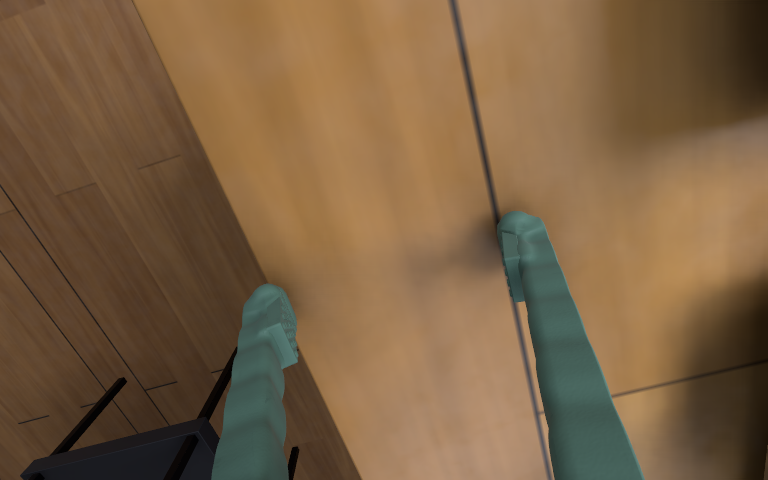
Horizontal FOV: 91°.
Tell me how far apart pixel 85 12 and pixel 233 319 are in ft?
3.171

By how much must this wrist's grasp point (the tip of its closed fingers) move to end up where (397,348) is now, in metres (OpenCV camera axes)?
(0.003, 0.041, 0.020)

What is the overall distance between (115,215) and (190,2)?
1.298 meters

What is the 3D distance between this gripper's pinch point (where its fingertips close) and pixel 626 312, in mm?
118

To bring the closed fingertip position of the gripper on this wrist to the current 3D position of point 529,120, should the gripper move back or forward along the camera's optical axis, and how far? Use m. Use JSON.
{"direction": "back", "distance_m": 0.022}

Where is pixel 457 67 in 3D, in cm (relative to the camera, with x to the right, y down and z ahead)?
(2.8, -6.6, 14.4)

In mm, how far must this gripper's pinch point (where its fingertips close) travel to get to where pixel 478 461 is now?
138

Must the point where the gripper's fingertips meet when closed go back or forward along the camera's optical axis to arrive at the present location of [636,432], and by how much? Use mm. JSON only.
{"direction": "forward", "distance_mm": 44}

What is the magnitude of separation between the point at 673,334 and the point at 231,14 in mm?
246

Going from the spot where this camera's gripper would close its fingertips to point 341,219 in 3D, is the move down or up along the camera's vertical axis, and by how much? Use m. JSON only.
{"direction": "up", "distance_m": 0.024}

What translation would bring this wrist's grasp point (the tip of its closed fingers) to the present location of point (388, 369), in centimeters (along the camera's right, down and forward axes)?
(-0.2, 5.3, 2.5)

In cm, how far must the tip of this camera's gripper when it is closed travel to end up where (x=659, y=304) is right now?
13.2

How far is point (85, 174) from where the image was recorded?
113.1cm

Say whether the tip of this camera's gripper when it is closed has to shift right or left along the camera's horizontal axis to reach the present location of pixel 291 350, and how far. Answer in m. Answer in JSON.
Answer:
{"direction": "left", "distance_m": 0.038}

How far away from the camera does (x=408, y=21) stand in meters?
0.138

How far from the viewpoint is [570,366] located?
0.077 metres

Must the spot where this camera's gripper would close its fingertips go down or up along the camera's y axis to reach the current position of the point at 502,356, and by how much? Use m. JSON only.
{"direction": "down", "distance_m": 0.046}

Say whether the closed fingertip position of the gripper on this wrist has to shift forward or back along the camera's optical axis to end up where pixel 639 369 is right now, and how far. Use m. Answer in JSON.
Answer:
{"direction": "forward", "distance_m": 0.027}

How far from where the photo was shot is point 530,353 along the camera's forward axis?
0.195 meters

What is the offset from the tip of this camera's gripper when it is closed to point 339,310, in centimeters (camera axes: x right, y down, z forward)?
(-2.6, 2.0, 1.1)
